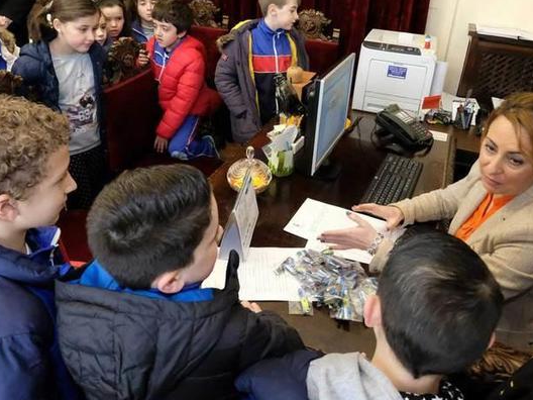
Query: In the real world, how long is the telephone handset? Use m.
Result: about 0.24 metres
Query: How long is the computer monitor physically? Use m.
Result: about 0.43 metres
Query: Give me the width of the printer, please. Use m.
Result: about 0.38 metres
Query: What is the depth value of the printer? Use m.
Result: about 2.61 metres
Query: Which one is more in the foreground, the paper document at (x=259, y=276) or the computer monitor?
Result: the paper document
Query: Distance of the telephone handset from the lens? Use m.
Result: about 2.30 metres
